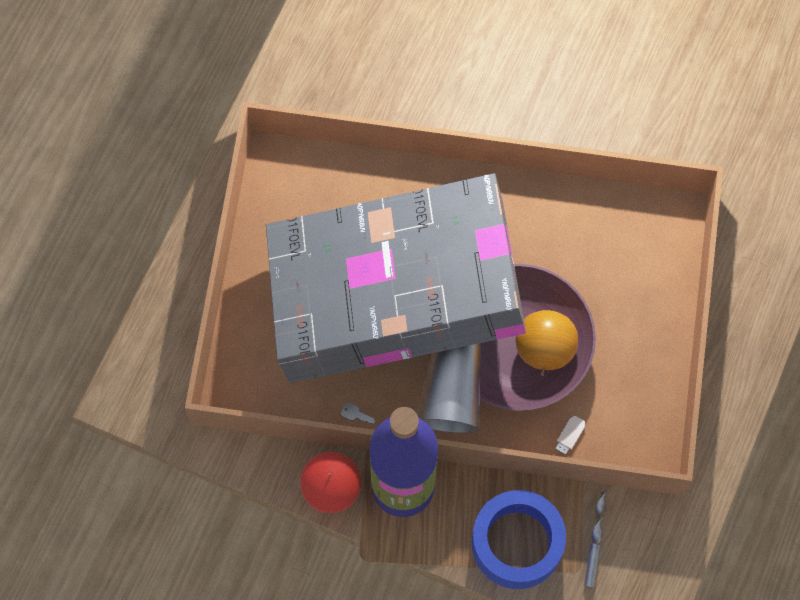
sensor-to-plug located at 570,434 distance ... 2.27 m
sensor-to-key located at 355,414 distance ... 2.28 m
sensor-to-pixel 744,480 distance ... 3.02 m
sensor-to-pixel 494,237 distance ... 2.19 m
sensor-to-pixel 313,541 distance ... 2.98 m
sensor-to-pixel 633,568 distance ... 2.23 m
the plug located at 570,434 to pixel 362,74 straight line ... 0.55 m
